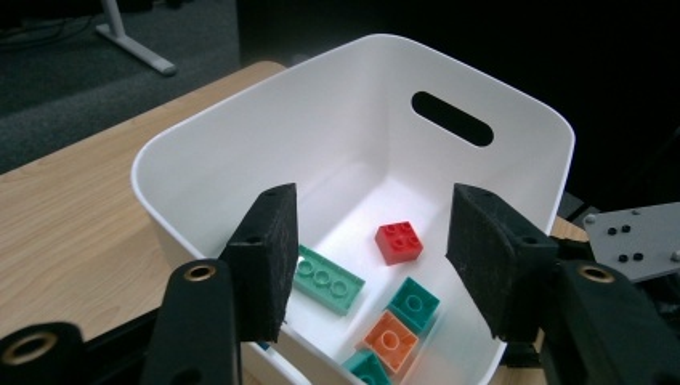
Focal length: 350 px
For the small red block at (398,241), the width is 3.5 centimetres.
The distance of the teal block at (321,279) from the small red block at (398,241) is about 7.8 centimetres.
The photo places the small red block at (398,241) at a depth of 31.0 centimetres.
